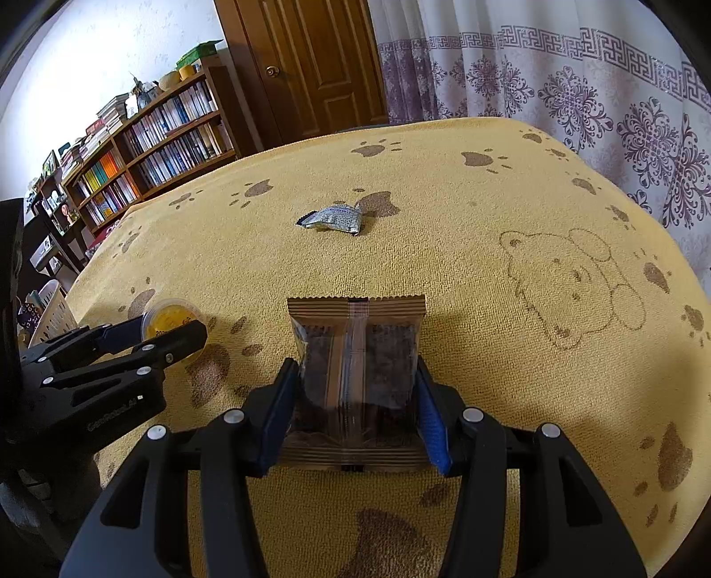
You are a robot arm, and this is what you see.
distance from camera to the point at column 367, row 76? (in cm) 116.4 cm or so.
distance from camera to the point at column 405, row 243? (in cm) 18.5 cm or so.
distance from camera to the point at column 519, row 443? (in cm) 6.2 cm or so.
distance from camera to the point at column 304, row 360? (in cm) 11.0 cm or so.
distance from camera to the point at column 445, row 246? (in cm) 17.5 cm or so.
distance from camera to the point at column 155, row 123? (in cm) 107.0 cm or so.
